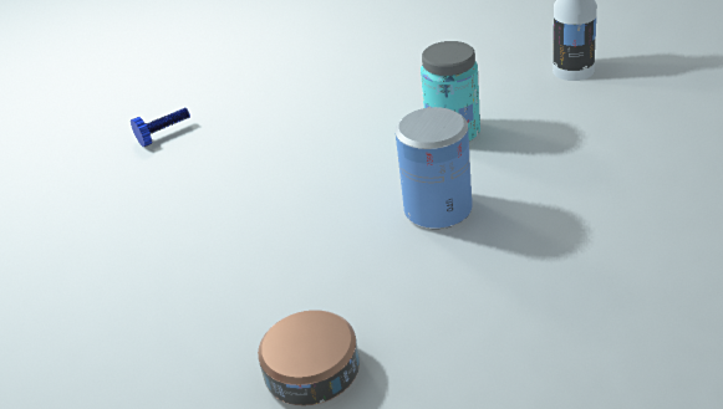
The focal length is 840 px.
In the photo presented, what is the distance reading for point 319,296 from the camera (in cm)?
82.4

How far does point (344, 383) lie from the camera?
717 millimetres

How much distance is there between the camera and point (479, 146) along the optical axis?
3.269 feet

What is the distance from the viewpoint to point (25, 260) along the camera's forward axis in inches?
36.45

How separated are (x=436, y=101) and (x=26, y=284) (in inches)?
19.00

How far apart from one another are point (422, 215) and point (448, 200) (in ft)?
0.111

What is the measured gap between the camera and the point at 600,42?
1.166 metres

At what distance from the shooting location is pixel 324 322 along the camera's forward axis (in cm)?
74.6

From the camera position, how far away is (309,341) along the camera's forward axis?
730 mm

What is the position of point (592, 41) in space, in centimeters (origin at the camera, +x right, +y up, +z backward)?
(29.9, 21.1, -106.5)

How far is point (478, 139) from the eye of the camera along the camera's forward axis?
1007mm

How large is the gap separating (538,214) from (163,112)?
544mm

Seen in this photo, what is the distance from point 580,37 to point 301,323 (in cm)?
55.1

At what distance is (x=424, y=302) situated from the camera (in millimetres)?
799

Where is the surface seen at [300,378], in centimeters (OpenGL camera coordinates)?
(-5.0, -14.3, -69.9)

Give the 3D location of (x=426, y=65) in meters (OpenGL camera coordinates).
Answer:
(0.074, 0.159, -0.951)
